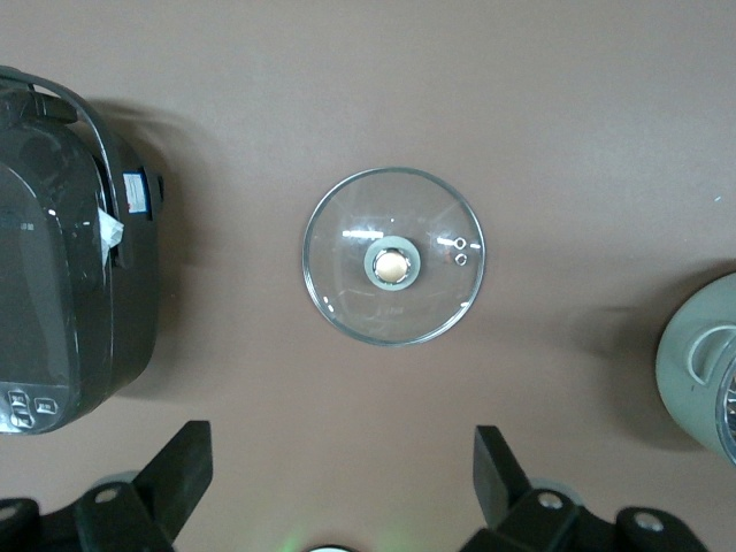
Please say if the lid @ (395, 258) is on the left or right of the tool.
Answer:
right
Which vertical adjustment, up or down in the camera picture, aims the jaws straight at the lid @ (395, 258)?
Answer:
up
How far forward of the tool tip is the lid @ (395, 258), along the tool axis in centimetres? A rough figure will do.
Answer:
39
